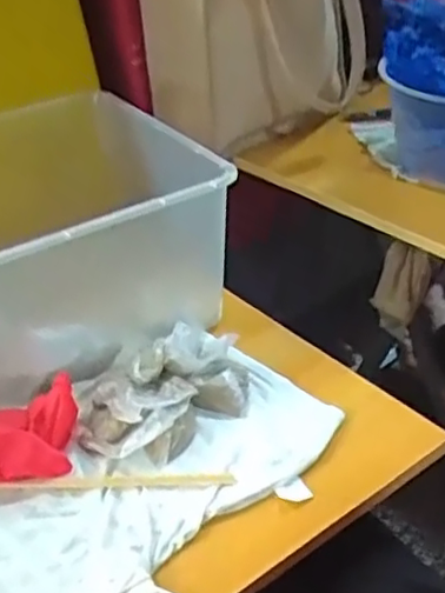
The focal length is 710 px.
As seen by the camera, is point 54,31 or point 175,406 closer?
point 175,406

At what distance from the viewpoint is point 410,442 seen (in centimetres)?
52.0

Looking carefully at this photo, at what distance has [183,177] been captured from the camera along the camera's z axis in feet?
2.152

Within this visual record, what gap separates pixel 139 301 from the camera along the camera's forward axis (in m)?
0.676

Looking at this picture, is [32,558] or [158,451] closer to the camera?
[32,558]

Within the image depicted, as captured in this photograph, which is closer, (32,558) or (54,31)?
(32,558)

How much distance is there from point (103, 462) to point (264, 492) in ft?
0.412

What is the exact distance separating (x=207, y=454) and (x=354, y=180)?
1.283 feet

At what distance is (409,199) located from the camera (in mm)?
746

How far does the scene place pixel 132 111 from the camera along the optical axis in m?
0.741

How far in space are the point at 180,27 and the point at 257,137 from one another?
139mm

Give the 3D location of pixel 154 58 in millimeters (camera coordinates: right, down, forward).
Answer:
(-75, -274, 923)

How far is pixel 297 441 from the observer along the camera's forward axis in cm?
52.7

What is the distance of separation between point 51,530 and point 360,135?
2.015 feet

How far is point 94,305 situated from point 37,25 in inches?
14.90

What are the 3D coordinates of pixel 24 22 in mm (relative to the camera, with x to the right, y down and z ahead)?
(-212, -291, 884)

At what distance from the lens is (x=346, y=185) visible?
2.584 ft

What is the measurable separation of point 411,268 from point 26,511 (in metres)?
0.596

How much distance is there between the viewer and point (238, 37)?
0.825m

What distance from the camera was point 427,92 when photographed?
684mm

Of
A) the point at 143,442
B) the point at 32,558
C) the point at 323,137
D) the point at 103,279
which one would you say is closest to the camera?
the point at 32,558

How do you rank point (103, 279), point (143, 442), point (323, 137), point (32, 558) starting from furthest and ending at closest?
1. point (323, 137)
2. point (103, 279)
3. point (143, 442)
4. point (32, 558)

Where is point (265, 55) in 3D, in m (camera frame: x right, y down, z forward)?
(0.051, -0.255, 0.831)
